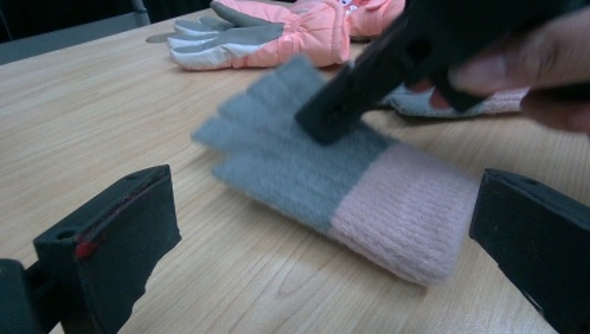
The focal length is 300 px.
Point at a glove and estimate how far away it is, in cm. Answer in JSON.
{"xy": [386, 199], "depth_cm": 15.0}
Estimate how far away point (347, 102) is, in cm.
14.8
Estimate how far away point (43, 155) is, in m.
0.221
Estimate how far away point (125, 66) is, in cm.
35.6
